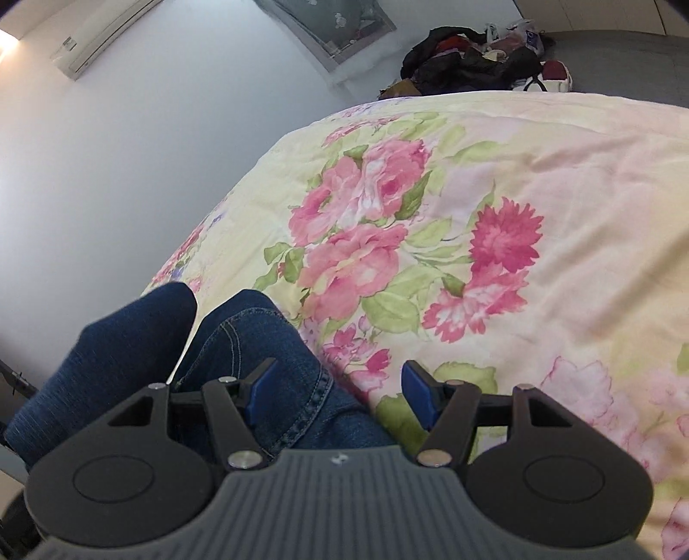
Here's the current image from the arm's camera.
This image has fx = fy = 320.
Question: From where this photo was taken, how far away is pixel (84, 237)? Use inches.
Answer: Roughly 64.6 in.

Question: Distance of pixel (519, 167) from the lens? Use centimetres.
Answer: I'd estimate 21.1 cm.

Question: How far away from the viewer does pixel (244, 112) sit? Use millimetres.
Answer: Pixel (244, 112) sits about 1865 mm away.

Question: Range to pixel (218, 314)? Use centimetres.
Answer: 27.5 cm from the camera.

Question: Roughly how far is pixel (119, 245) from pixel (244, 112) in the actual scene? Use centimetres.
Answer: I get 122.5 cm.

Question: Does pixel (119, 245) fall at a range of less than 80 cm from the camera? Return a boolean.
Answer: false

